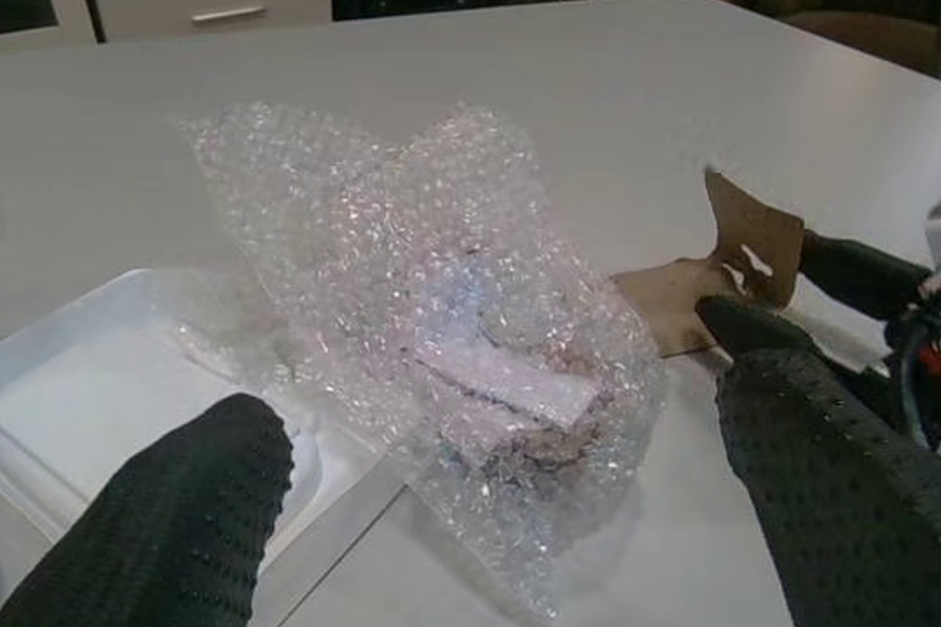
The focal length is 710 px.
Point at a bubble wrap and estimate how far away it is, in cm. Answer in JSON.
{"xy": [460, 332], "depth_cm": 25.9}
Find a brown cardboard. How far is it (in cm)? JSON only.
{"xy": [664, 290], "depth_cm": 34.1}
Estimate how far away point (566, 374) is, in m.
0.259
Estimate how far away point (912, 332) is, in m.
0.228
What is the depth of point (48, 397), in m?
0.231
